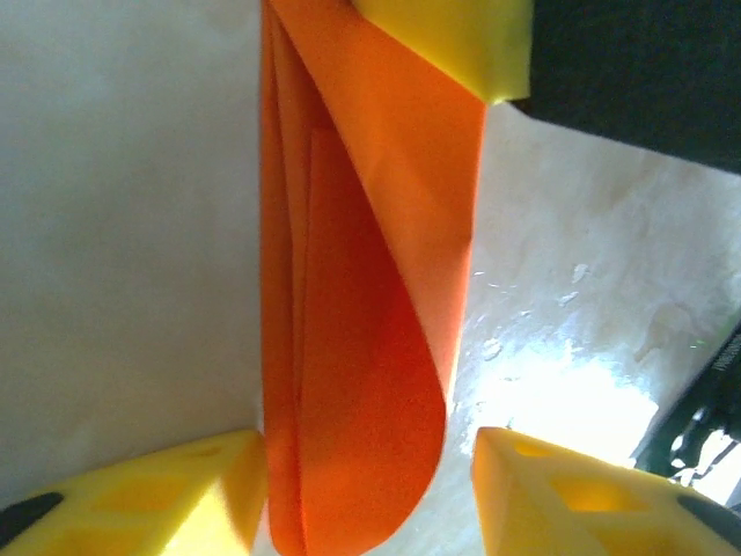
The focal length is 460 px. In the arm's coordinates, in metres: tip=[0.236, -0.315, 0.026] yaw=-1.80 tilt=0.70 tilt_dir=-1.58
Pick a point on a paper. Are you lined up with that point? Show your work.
Paper: pixel (359, 348)
Spot straight below the gripper: (339, 426)
Offset right in the image ≈ 0.005 m
Offset up in the image ≈ 0.018 m
Image right, in the arm's axes = (cos(yaw), sin(yaw)) = (cos(-1.80), sin(-1.80)) = (-0.227, -0.974)
Image up, in the arm's axes = (-sin(yaw), cos(yaw)) = (0.974, -0.227)
Move = offset right × image right + offset up × image up = 0.005 × (-0.227, -0.974) + 0.018 × (0.974, -0.227) = (0.016, -0.009) m
Target = tip + move = (0.236, -0.315) + (0.016, -0.009) = (0.252, -0.324) m
Length of the move = √(0.016² + (-0.009)²) = 0.018 m
Lined up (within 0.02 m)? 0.018 < 0.02, so yes
